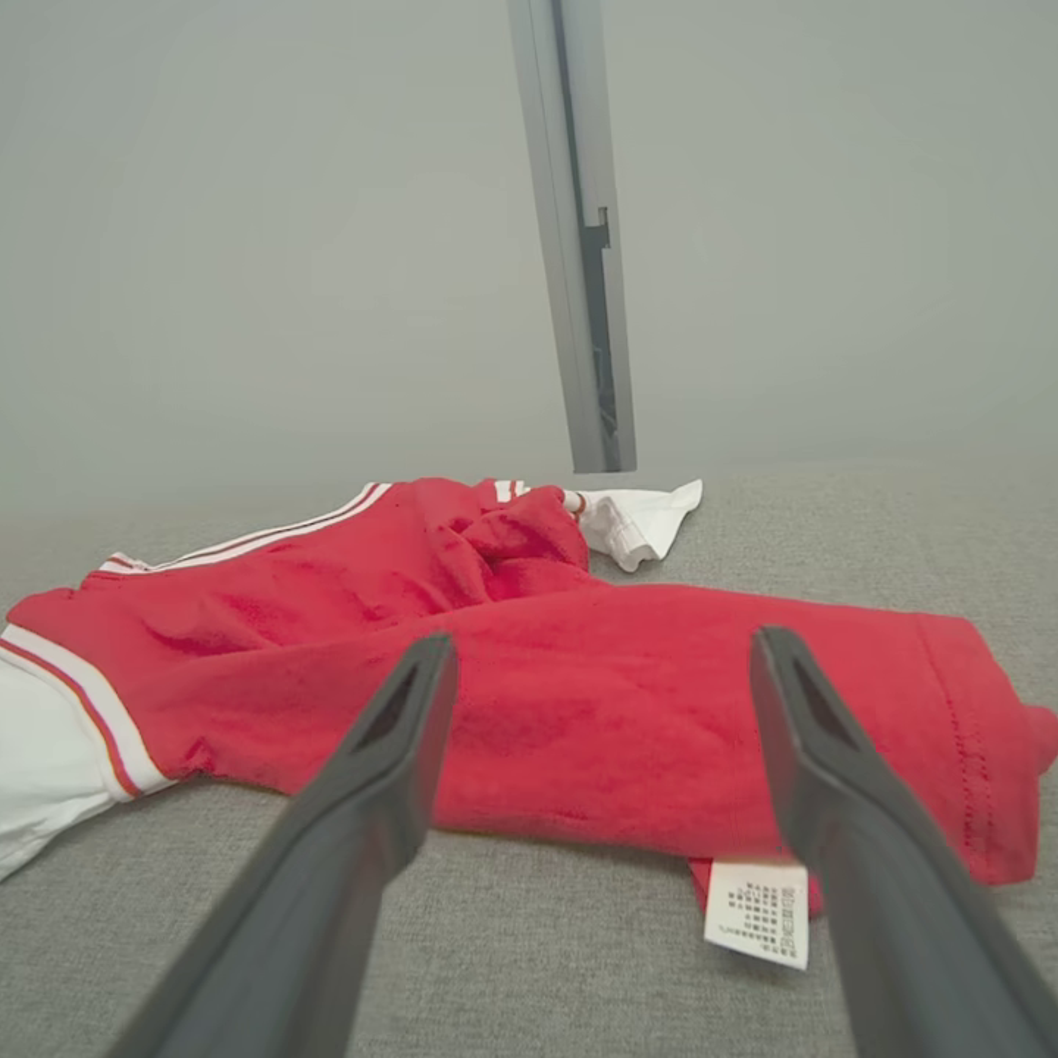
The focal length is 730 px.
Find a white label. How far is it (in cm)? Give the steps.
Location: (760, 913)
Edge pixels: (704, 914), (808, 918)
Size in pixels = √((808 − 704)² + (918 − 914)²) = 104 px
Actual size ≈ 2.6 cm
Distance = focal length × actual size / size in pixels = 730 × 2.6 / 104 = 18.2 cm
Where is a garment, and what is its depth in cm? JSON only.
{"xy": [563, 660], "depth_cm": 24.0}
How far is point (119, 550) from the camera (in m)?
0.443
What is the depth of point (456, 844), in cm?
22.3
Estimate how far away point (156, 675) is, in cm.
28.2
